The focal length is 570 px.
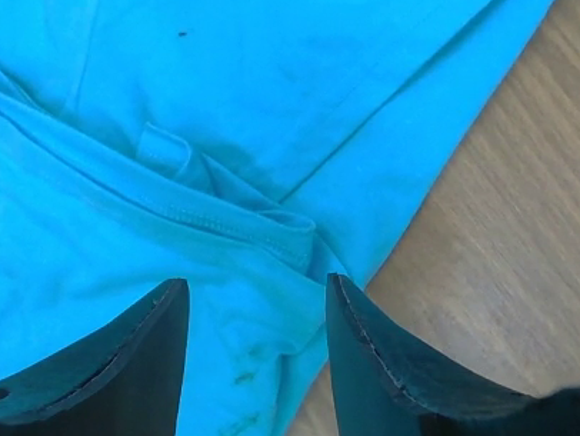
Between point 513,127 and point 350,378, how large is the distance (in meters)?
0.173

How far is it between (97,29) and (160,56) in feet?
0.095

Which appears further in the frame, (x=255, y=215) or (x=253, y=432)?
(x=253, y=432)

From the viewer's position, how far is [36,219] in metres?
0.238

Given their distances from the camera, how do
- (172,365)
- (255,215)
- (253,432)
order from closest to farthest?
1. (172,365)
2. (255,215)
3. (253,432)

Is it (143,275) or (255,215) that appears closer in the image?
(255,215)

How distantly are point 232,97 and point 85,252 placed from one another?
0.090 m

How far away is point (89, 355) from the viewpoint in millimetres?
91

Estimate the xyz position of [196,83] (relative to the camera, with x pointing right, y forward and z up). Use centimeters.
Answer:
(-3.8, 22.8, 5.4)

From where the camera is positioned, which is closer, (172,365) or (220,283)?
(172,365)

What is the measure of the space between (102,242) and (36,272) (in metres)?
0.034

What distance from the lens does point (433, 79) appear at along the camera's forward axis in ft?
0.711

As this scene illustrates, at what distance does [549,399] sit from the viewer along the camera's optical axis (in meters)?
0.034

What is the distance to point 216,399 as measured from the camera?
0.765ft

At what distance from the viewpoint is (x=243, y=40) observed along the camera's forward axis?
22.6cm

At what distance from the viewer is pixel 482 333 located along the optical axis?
0.231 meters

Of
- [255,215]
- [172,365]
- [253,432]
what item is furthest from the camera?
[253,432]

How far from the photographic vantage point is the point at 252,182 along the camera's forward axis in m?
0.228

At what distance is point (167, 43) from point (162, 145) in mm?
45

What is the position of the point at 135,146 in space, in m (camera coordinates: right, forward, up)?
(-0.062, 0.225, 0.029)

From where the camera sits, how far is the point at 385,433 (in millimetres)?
53

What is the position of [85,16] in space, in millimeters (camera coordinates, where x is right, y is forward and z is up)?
(-85, 230, 83)

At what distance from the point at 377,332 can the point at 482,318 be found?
14.4 centimetres
